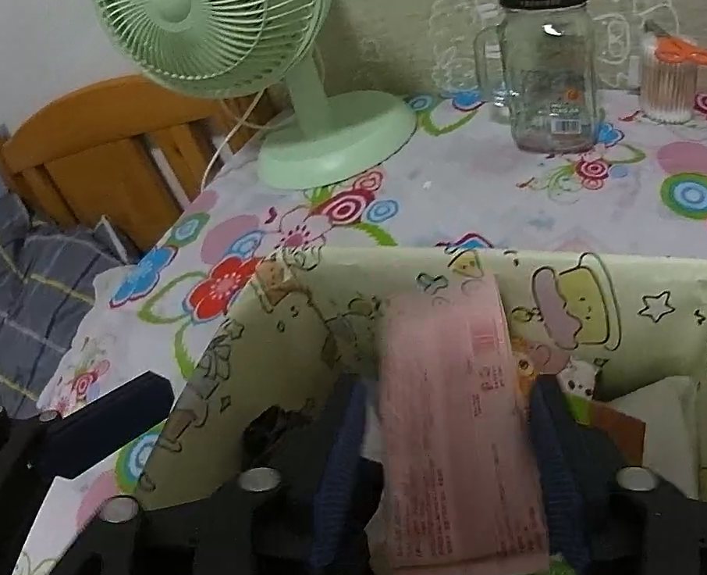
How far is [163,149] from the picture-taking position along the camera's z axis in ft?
2.376

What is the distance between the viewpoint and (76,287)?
0.816m

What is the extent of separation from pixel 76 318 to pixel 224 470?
2.512 feet

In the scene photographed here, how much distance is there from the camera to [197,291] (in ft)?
1.262

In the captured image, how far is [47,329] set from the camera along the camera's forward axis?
77.0cm

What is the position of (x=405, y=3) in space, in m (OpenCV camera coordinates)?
(0.044, -0.303, 0.449)

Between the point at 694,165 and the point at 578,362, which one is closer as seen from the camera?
the point at 578,362

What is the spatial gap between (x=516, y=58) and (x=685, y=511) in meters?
0.343

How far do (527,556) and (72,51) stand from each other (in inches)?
36.23

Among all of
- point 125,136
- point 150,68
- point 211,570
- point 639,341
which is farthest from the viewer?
point 125,136

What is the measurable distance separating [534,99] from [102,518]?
1.205ft

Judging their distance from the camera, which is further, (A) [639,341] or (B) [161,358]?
(B) [161,358]

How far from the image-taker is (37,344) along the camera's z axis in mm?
754

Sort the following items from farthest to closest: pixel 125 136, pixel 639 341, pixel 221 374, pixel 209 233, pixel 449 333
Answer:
1. pixel 125 136
2. pixel 209 233
3. pixel 221 374
4. pixel 639 341
5. pixel 449 333

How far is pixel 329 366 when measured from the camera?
0.234 meters

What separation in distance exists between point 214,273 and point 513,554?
0.342 metres

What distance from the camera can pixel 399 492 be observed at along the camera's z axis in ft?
0.360

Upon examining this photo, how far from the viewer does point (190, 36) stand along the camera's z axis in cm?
31.1

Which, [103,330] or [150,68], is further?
[103,330]

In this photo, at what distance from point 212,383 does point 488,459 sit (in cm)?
11.1

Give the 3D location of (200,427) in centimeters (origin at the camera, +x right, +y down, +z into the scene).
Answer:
(-5.8, 5.2, 16.9)

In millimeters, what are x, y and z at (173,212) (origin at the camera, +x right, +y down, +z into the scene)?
(-342, -135, 853)

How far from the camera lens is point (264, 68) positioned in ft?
1.159
